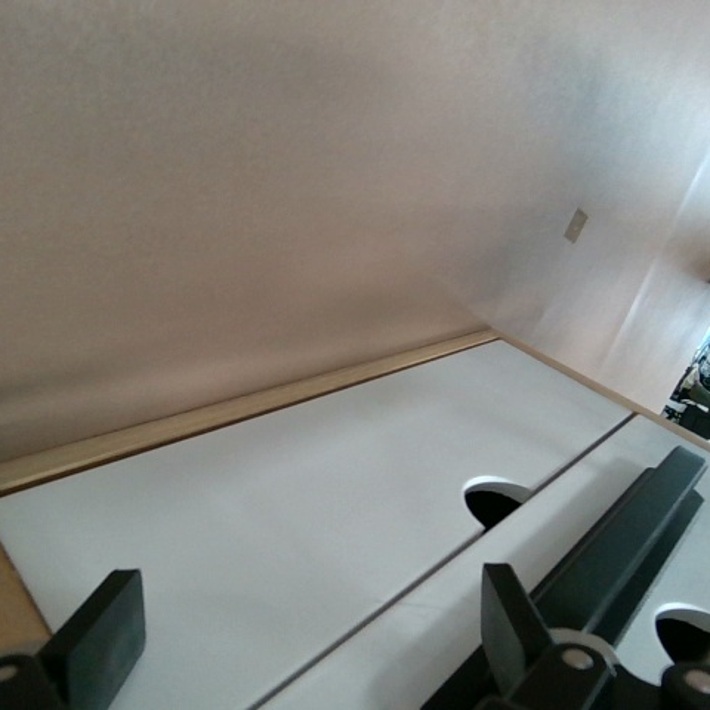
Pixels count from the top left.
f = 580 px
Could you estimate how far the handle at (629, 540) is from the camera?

about 21.7 cm

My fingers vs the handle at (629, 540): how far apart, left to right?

right by 11.6 cm

